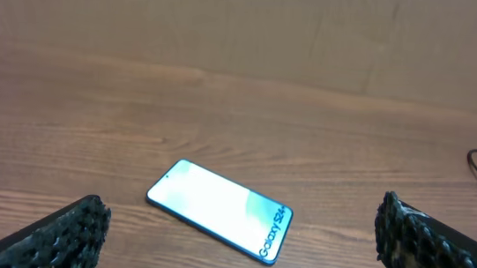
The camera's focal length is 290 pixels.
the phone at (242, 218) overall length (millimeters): 155
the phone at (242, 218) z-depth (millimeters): 312
